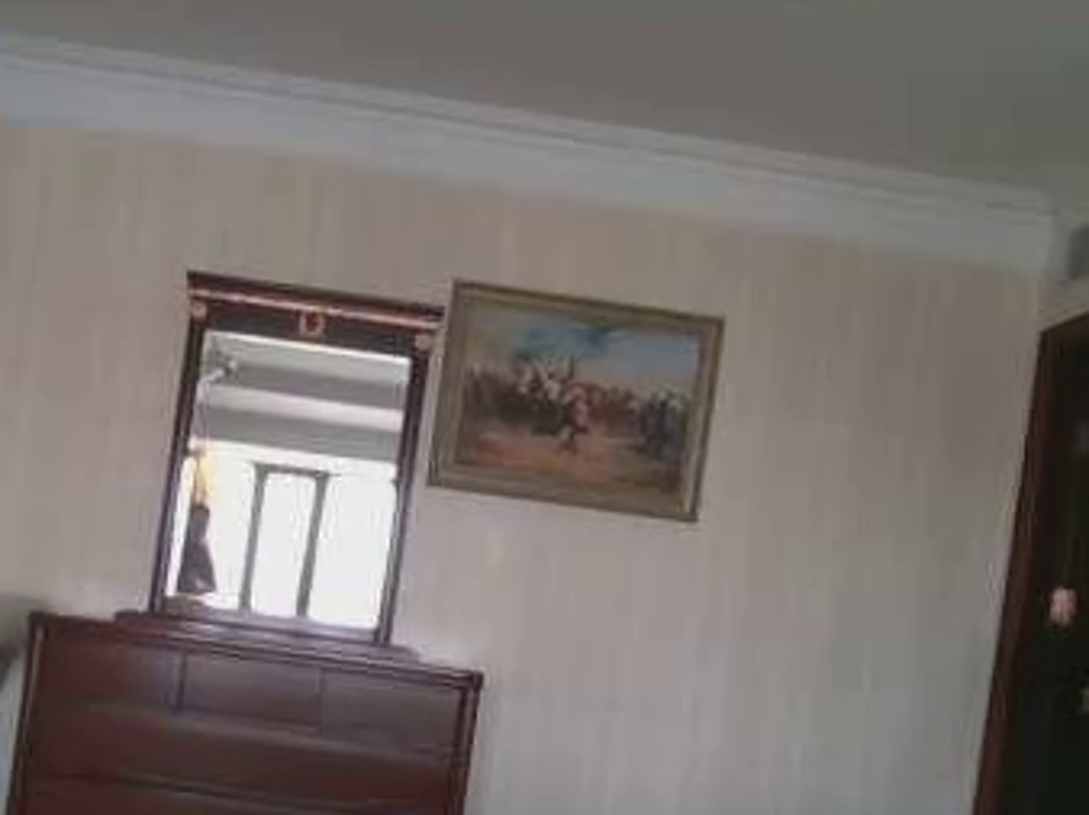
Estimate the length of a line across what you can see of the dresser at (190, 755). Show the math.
True size ≈ 109.9 cm
Endpoints: (17, 732), (461, 793)
Size in the image = √((461 − 17)² + (793 − 732)²) = 448 px
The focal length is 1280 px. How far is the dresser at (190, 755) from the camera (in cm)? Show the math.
Distance = focal length × true size / size in the image = 1280 × 109.9 / 448 = 314.0 cm
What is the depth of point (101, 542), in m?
3.561
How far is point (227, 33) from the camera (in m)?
3.311
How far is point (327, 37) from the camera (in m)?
3.254
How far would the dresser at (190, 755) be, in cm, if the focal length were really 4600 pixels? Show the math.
Distance = focal length × true size / size in the image = 4600 × 109.9 / 448 = 1128.4 cm
